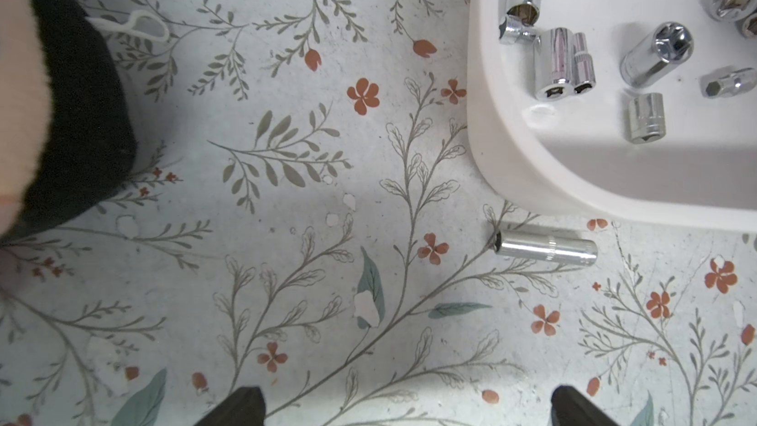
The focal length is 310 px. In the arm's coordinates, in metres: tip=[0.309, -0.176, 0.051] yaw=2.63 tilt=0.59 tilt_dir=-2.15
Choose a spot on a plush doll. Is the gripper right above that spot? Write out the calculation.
Plush doll: at (65, 135)
Spot straight below the gripper: (410, 359)
Offset right in the picture ≈ -0.108 m
Offset up in the picture ≈ 0.078 m
Picture right, in the arm's axes = (cos(yaw), sin(yaw)) = (cos(2.63), sin(2.63)) = (-0.872, 0.490)
Picture up, in the arm's axes = (-sin(yaw), cos(yaw)) = (-0.490, -0.872)
Move = offset right · picture right + offset up · picture up = -0.108 · (-0.872, 0.490) + 0.078 · (-0.490, -0.872) = (0.056, -0.121) m
New position = tip + move = (0.309, -0.176) + (0.056, -0.121) = (0.365, -0.297) m
Length of the move = √(0.056² + (-0.121)²) = 0.133 m
Lined up (within 0.02 m)? 0.133 ≥ 0.02, so no
